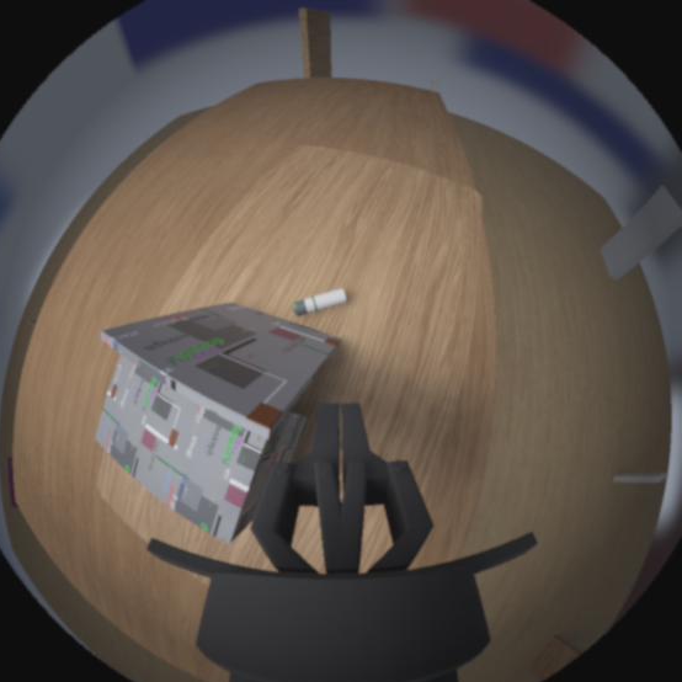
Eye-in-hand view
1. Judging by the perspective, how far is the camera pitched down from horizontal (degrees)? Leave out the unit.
71
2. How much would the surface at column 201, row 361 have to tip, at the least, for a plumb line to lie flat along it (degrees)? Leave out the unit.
34
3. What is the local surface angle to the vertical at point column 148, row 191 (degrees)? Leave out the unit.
90
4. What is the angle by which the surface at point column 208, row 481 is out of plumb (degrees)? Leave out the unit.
90
